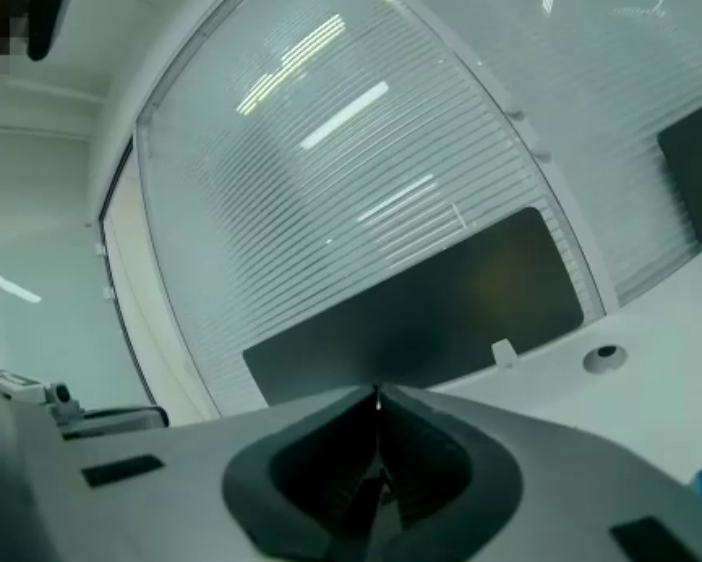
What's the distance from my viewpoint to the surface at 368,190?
roughly 504 mm

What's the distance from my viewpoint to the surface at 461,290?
roughly 411 mm

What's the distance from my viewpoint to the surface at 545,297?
roughly 348 mm

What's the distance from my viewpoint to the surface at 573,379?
roughly 256 mm

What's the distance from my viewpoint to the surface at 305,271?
roughly 600 mm

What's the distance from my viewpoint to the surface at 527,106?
roughly 326 mm

